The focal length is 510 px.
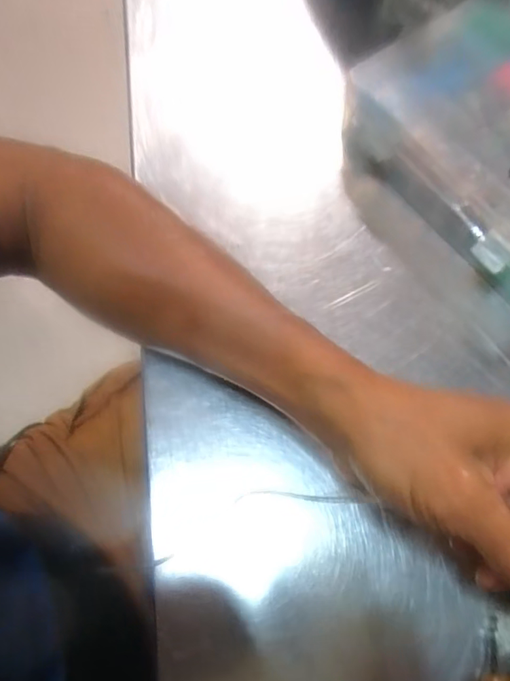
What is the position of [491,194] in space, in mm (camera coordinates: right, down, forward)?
(137, -76, 315)

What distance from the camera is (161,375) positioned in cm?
32.1

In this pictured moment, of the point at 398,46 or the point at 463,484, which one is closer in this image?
the point at 463,484

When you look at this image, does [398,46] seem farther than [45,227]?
Yes

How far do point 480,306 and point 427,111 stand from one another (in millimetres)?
123

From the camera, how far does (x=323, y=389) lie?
0.747 ft

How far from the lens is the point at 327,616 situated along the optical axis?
0.260m

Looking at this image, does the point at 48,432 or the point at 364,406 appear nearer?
the point at 364,406

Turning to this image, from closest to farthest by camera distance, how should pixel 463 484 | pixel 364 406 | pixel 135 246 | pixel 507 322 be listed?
pixel 463 484
pixel 364 406
pixel 135 246
pixel 507 322

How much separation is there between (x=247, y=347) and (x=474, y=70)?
0.784 ft

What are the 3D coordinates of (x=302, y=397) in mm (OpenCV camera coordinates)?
(23, 30, 235)

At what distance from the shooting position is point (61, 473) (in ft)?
1.544

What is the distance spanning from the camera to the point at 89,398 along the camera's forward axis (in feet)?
1.726

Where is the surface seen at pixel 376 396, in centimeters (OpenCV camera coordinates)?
(5.3, 2.8, 21.7)

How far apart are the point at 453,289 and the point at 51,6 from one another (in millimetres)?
1431

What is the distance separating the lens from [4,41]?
150.0 centimetres

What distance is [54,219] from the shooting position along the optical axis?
0.289 m

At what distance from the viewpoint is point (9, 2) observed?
1433mm

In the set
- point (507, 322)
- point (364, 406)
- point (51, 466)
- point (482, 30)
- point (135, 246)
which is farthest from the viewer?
point (51, 466)

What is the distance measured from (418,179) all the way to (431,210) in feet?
0.066

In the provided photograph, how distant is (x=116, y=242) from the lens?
28.5 cm

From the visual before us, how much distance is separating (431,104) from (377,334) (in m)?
0.142

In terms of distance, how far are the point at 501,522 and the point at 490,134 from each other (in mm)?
253
